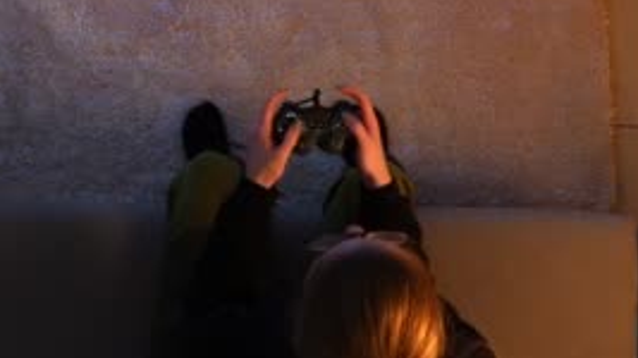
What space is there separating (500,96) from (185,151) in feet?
2.33

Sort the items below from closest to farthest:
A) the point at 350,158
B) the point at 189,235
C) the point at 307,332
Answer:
the point at 307,332, the point at 189,235, the point at 350,158

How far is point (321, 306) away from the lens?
3.89 ft

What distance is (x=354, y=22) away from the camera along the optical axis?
87.7 inches

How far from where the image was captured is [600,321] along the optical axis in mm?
1713

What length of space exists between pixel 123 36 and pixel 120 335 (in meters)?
0.81

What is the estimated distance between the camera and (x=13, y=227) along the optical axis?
164 cm

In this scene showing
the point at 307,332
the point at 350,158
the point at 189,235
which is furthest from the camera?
the point at 350,158

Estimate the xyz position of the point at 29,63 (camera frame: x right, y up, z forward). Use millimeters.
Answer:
(-643, 258, 2152)

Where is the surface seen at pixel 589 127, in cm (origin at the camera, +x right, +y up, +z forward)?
(59, 11, 225)

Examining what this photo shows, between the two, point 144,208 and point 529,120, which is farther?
point 529,120

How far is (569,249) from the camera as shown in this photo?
5.69ft

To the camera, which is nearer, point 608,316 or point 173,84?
point 608,316

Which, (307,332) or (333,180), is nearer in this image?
(307,332)

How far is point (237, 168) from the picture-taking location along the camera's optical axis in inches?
71.3

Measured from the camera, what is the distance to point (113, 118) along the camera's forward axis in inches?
84.5

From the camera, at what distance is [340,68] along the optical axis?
2210mm

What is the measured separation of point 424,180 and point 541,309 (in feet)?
1.81

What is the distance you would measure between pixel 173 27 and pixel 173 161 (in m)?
0.30

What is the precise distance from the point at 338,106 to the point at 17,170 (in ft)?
2.47

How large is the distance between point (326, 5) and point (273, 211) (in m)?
0.68

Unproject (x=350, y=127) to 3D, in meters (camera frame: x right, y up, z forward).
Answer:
(0.05, 0.09, 1.75)

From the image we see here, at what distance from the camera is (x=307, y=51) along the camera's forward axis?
221cm
